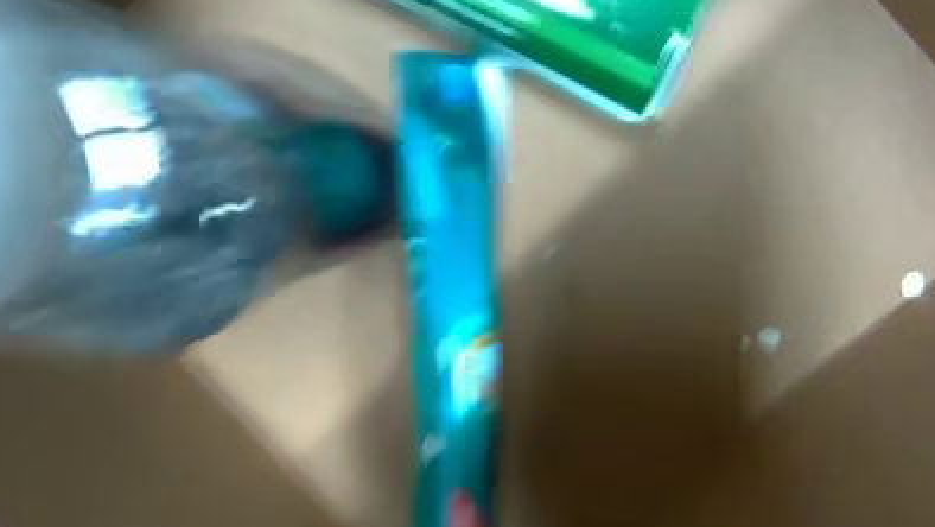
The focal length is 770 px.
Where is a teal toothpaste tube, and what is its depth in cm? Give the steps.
Pixel: (452, 331)
Endpoints: (414, 354), (501, 354)
Apparent size = 501 - 414 = 87 px
Actual size ≈ 2.0 cm
Distance = focal length * actual size / apparent size = 770 * 2.0 / 87 = 17.7 cm
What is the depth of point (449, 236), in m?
0.165
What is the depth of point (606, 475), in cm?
19.9
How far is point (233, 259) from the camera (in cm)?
10.3
